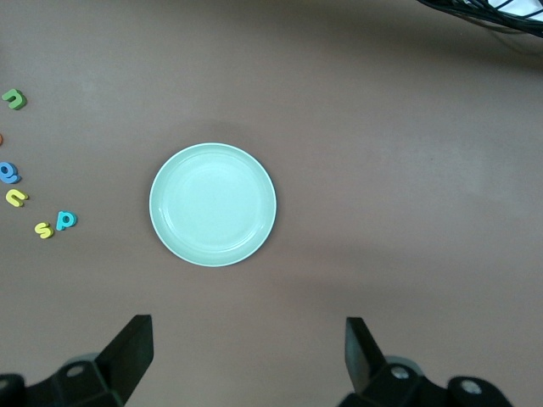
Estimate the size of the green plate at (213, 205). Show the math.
True size ≈ 20.1 cm
Edges: (149, 204), (277, 204)
Apparent size = 277 - 149 = 128 px
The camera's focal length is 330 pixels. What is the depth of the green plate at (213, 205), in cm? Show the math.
Distance = focal length · true size / apparent size = 330 · 20.1 / 128 = 51.8 cm
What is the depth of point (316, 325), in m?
0.589
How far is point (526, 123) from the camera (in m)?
0.576
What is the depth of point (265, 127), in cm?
53.7
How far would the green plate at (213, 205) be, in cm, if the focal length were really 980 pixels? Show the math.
Distance = focal length · true size / apparent size = 980 · 20.1 / 128 = 153.9 cm
